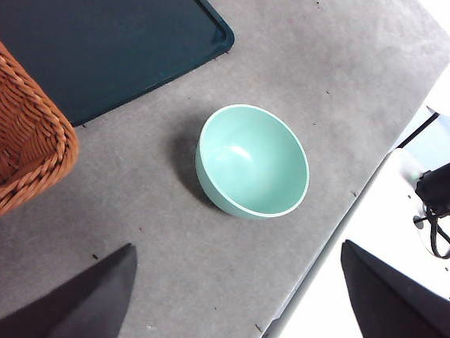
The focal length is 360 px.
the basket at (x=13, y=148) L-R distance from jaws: left 180 millimeters
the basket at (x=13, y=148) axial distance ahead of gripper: 166 millimeters
